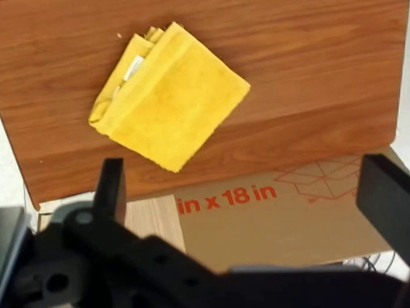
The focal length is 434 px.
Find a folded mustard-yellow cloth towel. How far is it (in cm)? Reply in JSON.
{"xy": [175, 104], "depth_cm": 62.7}
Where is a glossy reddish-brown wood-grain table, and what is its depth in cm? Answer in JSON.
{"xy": [26, 68], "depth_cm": 59.4}
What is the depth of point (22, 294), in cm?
10.7
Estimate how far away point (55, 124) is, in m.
0.640
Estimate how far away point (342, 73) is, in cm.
65.2
